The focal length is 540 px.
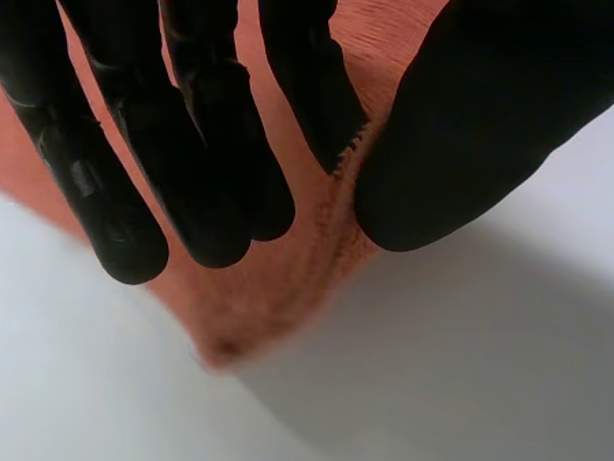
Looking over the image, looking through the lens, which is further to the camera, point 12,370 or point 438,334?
point 12,370

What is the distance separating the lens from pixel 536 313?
0.19 m

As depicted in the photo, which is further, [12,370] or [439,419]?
[12,370]

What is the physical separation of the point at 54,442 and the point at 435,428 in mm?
157

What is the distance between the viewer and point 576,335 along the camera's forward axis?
18.4 centimetres

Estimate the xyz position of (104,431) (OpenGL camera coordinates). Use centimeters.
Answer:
(-8.4, -8.3, -21.1)

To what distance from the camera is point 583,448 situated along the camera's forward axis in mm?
172

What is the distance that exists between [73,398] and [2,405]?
4.3 centimetres

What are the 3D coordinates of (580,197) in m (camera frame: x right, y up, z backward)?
(0.098, 0.011, -0.200)

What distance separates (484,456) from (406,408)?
3.0 centimetres

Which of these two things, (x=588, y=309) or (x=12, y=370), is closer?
(x=588, y=309)

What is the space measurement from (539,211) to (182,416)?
0.16 meters

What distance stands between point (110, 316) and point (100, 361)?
20mm

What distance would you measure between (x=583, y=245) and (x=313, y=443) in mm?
120

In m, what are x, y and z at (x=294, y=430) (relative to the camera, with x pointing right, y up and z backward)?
(-0.005, -0.075, -0.197)

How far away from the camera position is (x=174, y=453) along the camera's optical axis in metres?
0.20

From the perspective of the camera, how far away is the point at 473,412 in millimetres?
183

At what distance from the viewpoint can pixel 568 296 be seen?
189 mm

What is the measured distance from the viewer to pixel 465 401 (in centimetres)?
18.5

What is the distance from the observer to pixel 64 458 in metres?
0.21

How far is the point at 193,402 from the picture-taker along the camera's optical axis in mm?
209
